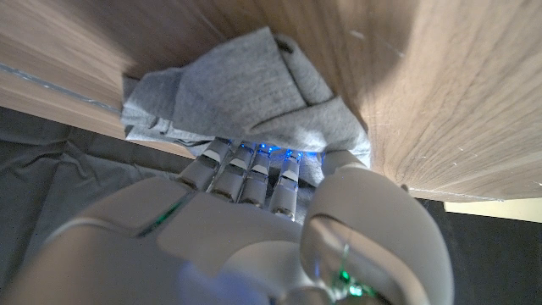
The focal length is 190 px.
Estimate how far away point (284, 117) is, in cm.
8.7
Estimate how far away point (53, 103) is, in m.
0.211
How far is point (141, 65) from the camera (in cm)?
10.5
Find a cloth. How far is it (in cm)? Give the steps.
Pixel: (249, 94)
Edges: (245, 139), (252, 32)
Apparent size = sqrt((252 - 245)**2 + (139 - 32)**2) = 107 px
Actual size ~ 4.7 cm
Distance from the camera = focal length * actual size / apparent size = 190 * 4.7 / 107 = 8.3 cm
